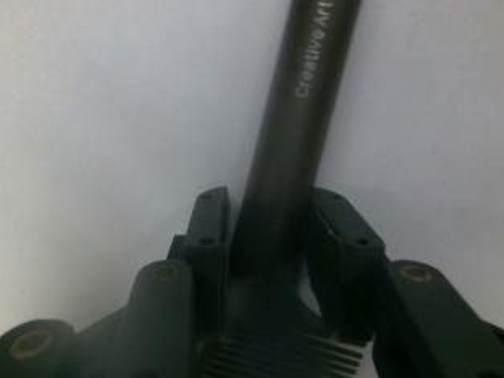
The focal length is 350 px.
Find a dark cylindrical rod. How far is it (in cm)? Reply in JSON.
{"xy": [309, 67], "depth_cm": 7.9}
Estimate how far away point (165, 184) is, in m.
0.115
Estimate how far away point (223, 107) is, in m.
0.112
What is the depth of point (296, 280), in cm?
8.8
